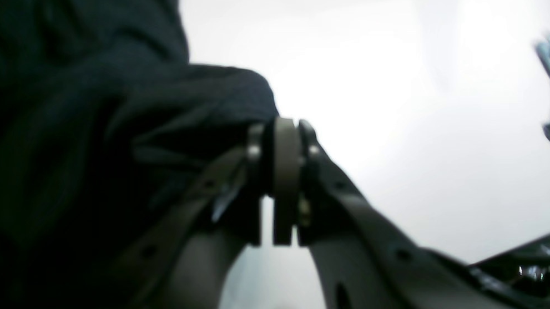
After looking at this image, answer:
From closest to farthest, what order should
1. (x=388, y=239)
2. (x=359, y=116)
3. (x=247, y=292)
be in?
(x=388, y=239) < (x=247, y=292) < (x=359, y=116)

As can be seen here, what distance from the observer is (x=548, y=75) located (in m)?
0.654

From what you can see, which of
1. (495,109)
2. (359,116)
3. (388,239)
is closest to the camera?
(388,239)

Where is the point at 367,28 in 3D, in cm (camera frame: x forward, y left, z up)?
(35.4, -10.9, 14.8)

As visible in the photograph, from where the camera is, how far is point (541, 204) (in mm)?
490

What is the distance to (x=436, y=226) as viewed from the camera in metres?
0.334

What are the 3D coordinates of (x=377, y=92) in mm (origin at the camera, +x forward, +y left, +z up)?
(336, -114, 69)

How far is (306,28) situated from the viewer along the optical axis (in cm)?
30.1

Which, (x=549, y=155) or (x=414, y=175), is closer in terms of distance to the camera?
(x=414, y=175)

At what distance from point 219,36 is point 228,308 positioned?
20.5 cm

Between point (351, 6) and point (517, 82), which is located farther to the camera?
point (517, 82)

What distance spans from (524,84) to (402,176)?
448 millimetres

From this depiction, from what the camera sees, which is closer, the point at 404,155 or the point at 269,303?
the point at 269,303

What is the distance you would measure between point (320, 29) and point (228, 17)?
0.104m

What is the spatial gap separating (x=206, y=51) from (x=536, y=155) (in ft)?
1.938

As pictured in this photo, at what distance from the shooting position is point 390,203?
11.94 inches

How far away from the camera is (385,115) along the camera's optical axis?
13.14 inches

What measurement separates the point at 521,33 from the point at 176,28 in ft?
2.411

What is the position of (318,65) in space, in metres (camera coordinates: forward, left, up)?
(0.298, -0.043, 0.088)

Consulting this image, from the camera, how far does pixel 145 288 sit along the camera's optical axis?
5.3 centimetres

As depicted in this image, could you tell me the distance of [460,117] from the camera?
418 millimetres

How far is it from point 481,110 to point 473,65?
78 mm

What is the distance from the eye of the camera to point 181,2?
235 millimetres
